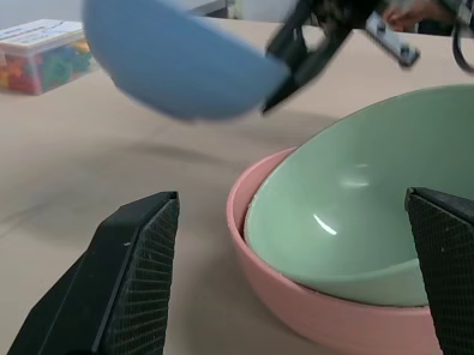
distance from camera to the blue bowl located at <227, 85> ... 261 millimetres
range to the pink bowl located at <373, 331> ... 170 millimetres
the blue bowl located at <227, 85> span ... 109 millimetres
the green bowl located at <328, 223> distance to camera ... 273 millimetres
